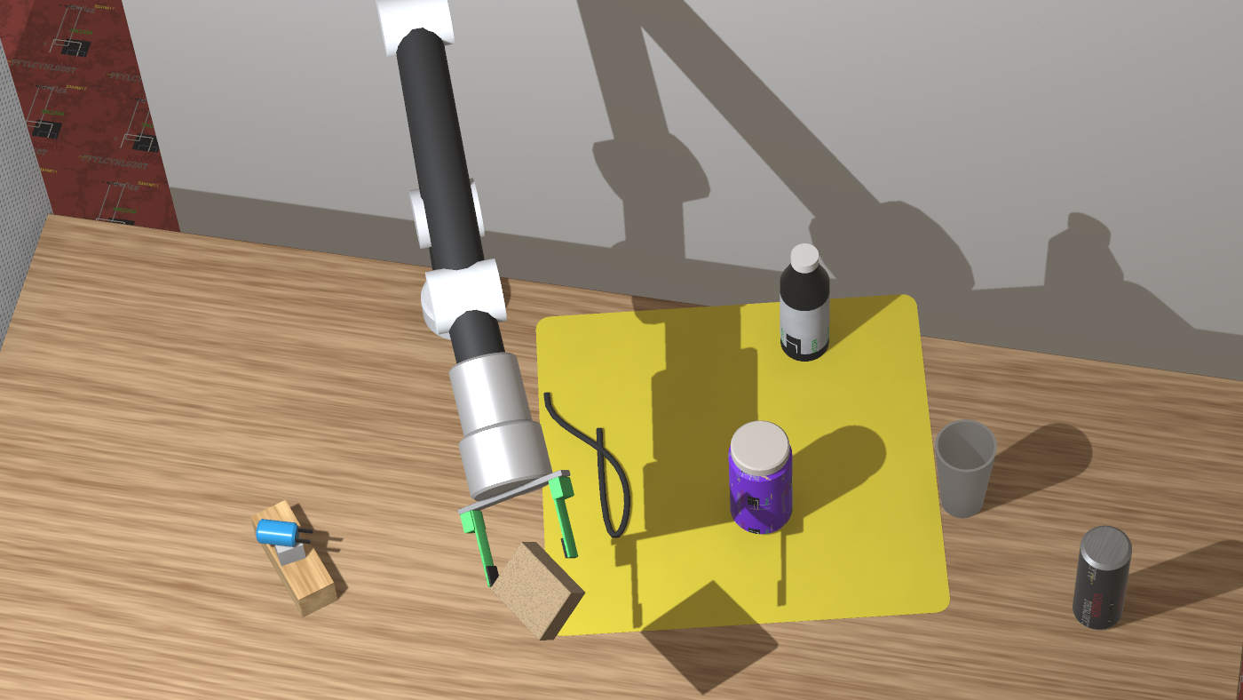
I'd like the distance from the camera to the plug at (280, 533). (in feet) Just the number.
12.3
How far away does the cup at (964, 465) sit from the point where this was shot in feet? Just the number.
12.5
Work out how far pixel (813, 301) is from the can at (1102, 577). (in feet) Just the number.
1.5
Length of the straight line joining the cup at (964, 465) and the plug at (280, 533) in feet? Just the number.
2.4
So is the can at (1102, 577) further from the camera than 23 ft, would you say?
No
Depth to pixel (513, 416), please. (in feet) Just the number.
11.5
